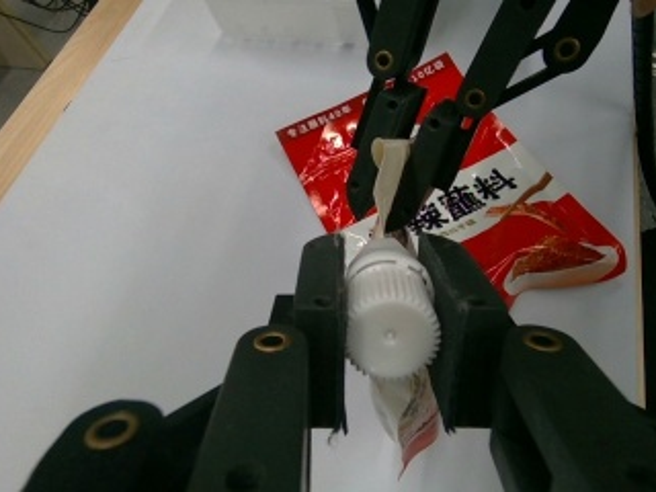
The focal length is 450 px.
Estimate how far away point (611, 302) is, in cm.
26.9
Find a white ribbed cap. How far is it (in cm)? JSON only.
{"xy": [392, 329], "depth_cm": 8.5}
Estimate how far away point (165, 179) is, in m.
0.369
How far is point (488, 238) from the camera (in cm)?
28.0
